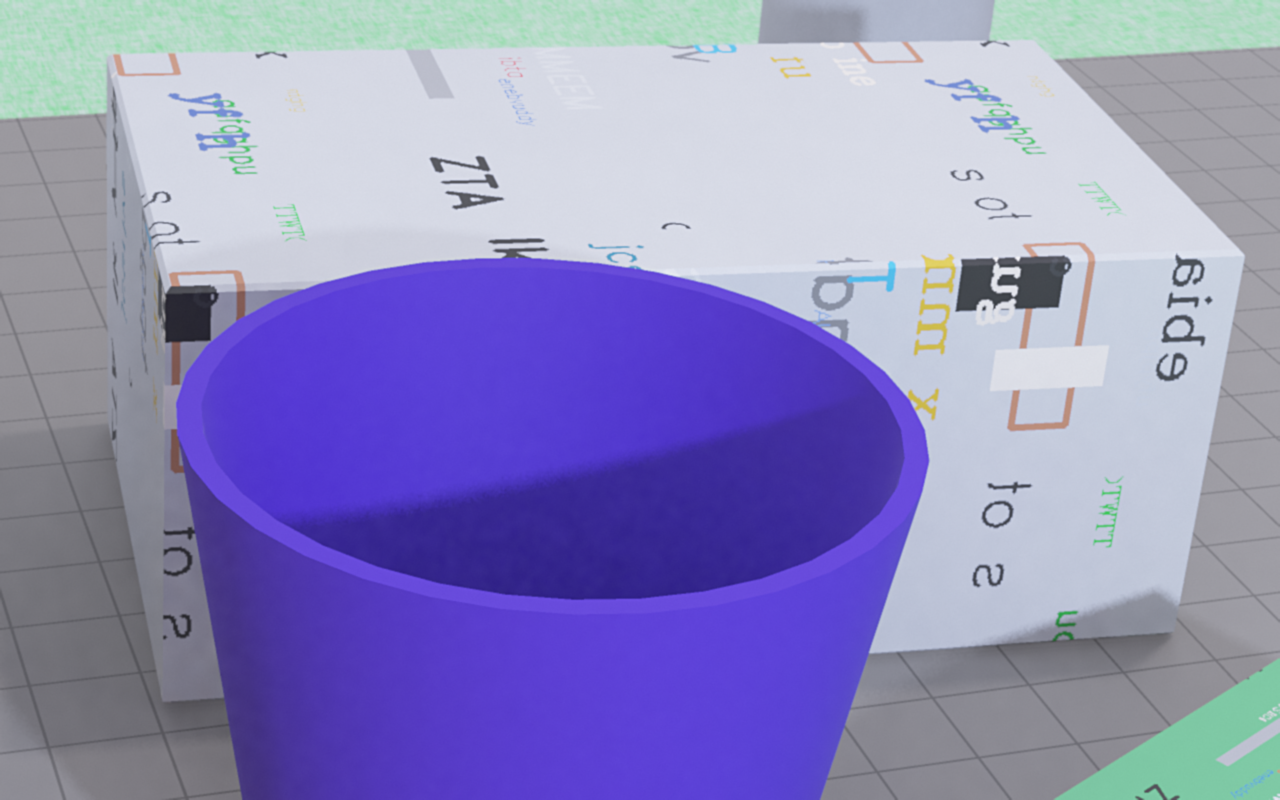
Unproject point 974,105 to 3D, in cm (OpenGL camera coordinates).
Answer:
(5.7, 5.0, -50.8)

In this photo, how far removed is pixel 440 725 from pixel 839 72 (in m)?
0.211

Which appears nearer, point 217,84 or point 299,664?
point 299,664

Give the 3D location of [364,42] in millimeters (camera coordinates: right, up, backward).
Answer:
(-281, 364, -3063)

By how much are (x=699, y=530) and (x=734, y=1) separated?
2.890 m

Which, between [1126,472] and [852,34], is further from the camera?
[852,34]

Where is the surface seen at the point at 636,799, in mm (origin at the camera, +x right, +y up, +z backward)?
(0, -46, -342)

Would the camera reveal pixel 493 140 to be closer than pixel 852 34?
Yes

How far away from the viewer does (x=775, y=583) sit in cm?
33.3

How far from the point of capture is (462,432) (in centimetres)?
40.6

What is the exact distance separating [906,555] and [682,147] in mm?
74

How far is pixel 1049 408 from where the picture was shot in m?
0.467

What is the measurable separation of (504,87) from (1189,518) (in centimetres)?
13.2

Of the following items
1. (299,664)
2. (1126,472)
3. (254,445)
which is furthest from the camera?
(1126,472)

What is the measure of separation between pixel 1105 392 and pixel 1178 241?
2.6cm

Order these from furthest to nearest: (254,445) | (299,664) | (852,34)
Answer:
1. (852,34)
2. (254,445)
3. (299,664)

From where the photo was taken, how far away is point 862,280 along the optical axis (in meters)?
0.448

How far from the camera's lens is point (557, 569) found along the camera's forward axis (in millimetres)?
414

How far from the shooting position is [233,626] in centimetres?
35.1

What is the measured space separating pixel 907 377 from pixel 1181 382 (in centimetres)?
4.6

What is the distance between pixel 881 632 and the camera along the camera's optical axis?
47.9 centimetres

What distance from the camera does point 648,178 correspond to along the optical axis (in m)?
0.469

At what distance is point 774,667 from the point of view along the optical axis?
0.340 m
